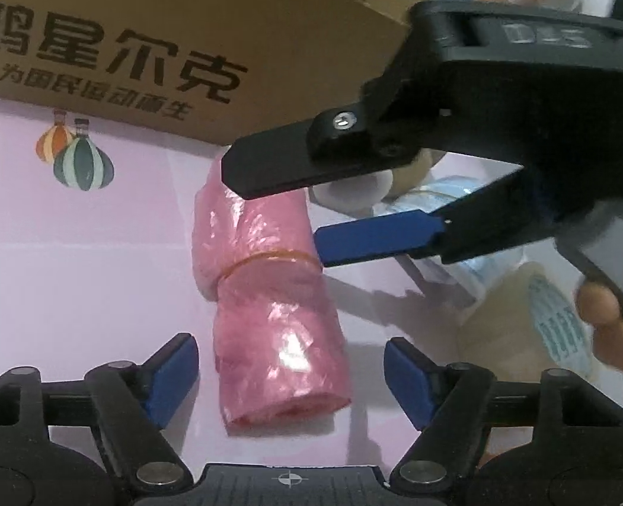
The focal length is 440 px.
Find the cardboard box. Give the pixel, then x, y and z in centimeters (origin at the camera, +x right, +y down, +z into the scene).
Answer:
(149,45), at (-7.2, -9.3, 17.5)

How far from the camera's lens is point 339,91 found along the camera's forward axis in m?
0.221

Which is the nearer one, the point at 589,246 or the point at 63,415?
the point at 63,415

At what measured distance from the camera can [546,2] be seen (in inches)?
28.40

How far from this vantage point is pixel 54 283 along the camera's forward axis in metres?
0.148

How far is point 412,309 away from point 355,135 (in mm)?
169

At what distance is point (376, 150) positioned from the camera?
0.105 m

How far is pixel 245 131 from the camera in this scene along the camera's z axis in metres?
0.233

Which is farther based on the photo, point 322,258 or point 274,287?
point 322,258

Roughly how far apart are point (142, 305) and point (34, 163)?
0.274 ft

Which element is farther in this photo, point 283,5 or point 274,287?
point 283,5

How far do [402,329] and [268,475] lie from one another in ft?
0.608

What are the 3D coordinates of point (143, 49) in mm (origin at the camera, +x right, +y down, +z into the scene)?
(-75, -92, 176)

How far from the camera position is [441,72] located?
0.253 ft

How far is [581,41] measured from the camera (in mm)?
75

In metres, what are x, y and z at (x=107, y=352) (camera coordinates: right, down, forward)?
(-0.073, 0.037, 0.147)

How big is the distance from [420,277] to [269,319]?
156 mm

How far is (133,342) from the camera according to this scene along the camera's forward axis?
0.507ft
